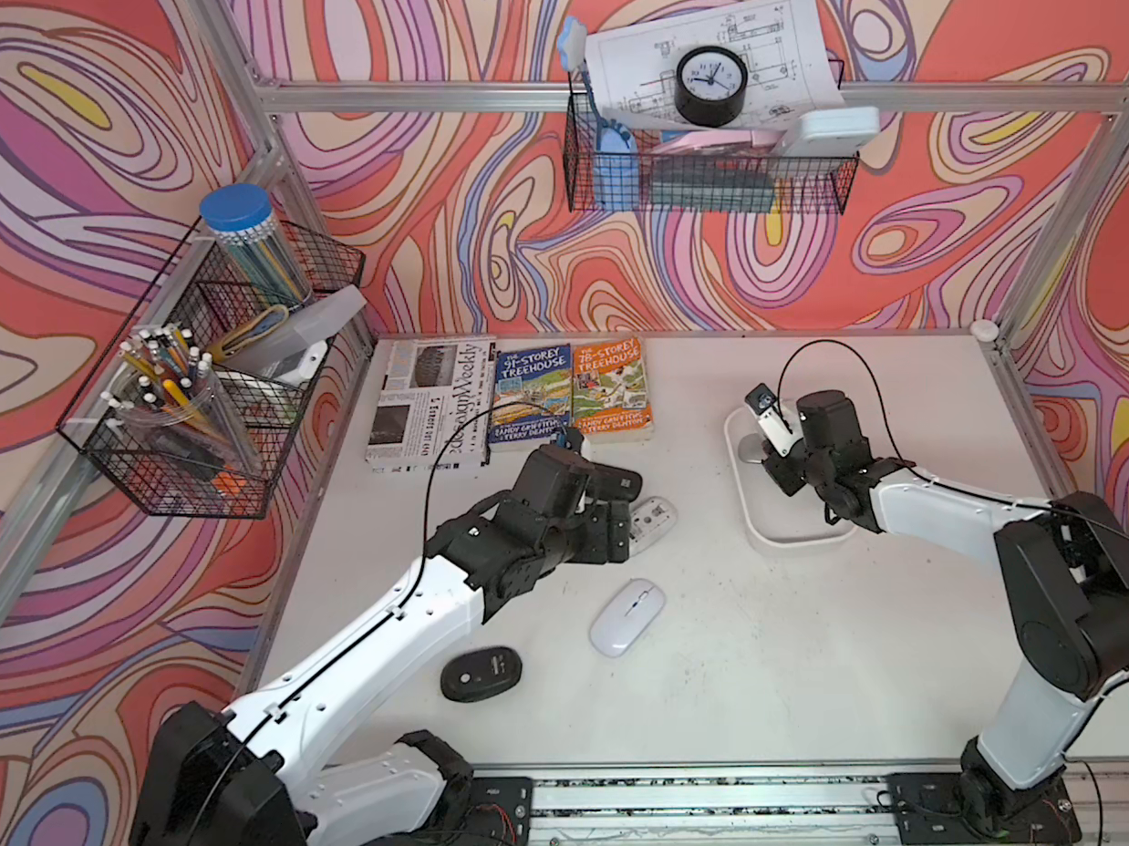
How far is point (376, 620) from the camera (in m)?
0.489
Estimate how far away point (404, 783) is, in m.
0.590
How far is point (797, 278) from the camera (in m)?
1.185
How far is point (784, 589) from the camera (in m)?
0.922
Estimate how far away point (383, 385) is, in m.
1.107
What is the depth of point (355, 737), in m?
0.465
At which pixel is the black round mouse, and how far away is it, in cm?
(480, 674), 82.2 cm
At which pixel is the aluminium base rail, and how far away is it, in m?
(605, 838), 0.737 m
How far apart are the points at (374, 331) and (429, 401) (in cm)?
27.1
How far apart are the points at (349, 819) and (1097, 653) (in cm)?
57.0
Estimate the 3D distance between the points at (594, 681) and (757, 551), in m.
0.284
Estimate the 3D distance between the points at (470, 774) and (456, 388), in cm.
59.3
